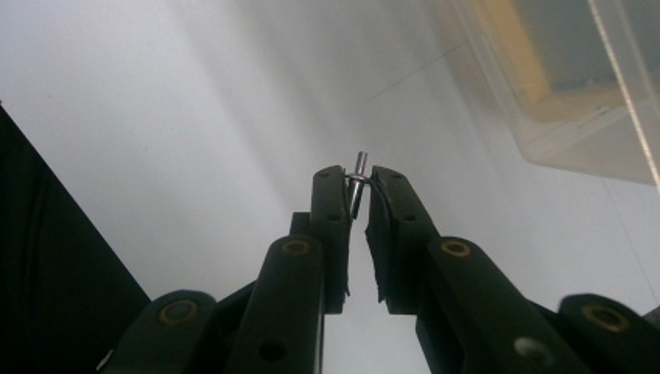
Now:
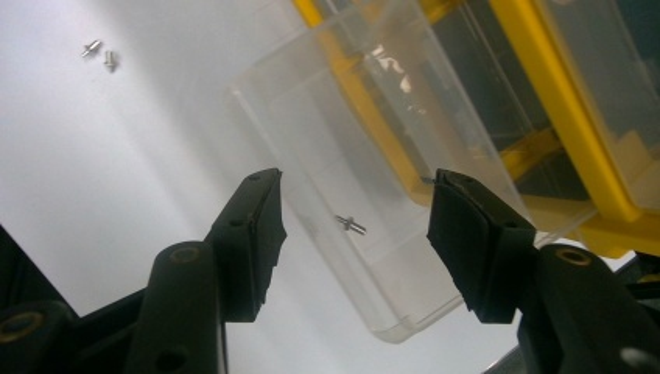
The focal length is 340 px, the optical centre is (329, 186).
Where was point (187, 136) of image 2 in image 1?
[245, 19]
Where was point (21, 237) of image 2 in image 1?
[38, 139]
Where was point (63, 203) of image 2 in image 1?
[88, 98]
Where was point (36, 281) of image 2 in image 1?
[58, 196]
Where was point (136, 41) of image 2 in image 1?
out of view
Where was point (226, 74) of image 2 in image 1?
out of view
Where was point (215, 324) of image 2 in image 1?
on the gripper
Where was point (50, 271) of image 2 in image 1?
[74, 185]
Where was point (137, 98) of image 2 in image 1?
out of view
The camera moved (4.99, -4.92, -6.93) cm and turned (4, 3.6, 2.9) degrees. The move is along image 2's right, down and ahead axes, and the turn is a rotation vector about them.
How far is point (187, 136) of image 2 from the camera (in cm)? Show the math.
Same point in image 1: (245, 19)
Lens distortion: small
With the camera's turn undone = (245, 19) rotated by (-4, -3.6, -2.9) degrees = (217, 50)
Parallax in y = 50 − 136 = -86 px
Pixels from centre = 50 − 186 = -136 px
Depth = (focal length × move down − pixels from centre × move ahead) ÷ parallax = (340 × (-4.92) − (-136) × (-6.93)) ÷ (-86) = (-1672.8 − 942.48) ÷ (-86) = -2615.28 ÷ (-86) = 30.4 cm
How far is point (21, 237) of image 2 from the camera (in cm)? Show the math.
Same point in image 1: (38, 139)
Lens distortion: small
With the camera's turn undone = (38, 139) rotated by (-4, -3.6, -2.9) degrees = (-1, 177)
Parallax in y = 177 − 237 = -60 px
Pixels from centre = 177 − 186 = -9 px
Depth = (focal length × move down − pixels from centre × move ahead) ÷ parallax = (340 × (-4.92) − (-9) × (-6.93)) ÷ (-60) = (-1672.8 − 62.37) ÷ (-60) = -1735.17 ÷ (-60) = 28.9 cm
